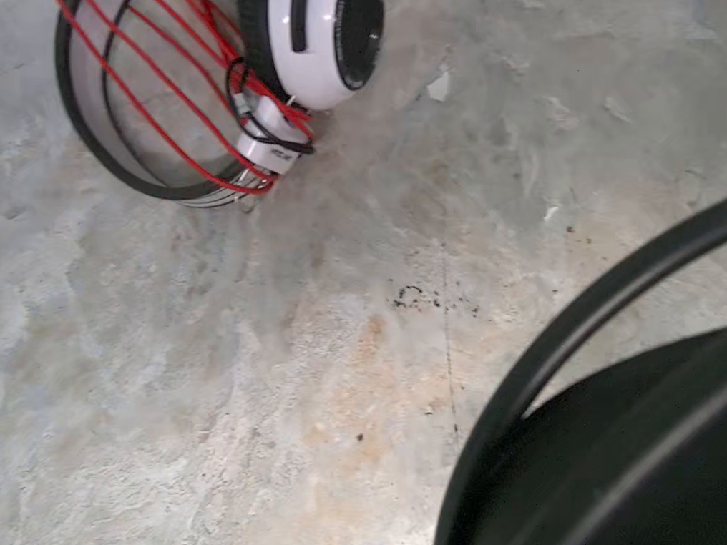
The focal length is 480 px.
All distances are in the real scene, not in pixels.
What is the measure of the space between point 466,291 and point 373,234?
73 millimetres

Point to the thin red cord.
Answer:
[151,70]

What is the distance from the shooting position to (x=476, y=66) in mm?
342

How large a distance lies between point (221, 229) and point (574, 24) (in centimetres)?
27.9

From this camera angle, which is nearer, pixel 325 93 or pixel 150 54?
pixel 325 93

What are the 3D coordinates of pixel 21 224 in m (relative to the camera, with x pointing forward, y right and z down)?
(0.394, -0.236, -0.029)

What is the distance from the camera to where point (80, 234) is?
38.3 centimetres

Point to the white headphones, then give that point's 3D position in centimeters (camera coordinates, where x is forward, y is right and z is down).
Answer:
(318,6), at (27.6, -2.0, -12.9)

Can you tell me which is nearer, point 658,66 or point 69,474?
point 658,66

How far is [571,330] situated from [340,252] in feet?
0.88

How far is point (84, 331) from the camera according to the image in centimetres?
36.8

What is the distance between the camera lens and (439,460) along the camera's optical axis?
0.30 meters

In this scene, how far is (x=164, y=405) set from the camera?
346 mm

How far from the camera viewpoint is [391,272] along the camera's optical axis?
329mm

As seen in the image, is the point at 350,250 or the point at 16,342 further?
the point at 16,342

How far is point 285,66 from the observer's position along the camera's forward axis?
0.950 ft

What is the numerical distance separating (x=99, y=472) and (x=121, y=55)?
0.28 meters

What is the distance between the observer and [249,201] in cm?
36.0

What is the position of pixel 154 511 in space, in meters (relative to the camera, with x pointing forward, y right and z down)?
(0.334, -0.135, 0.150)
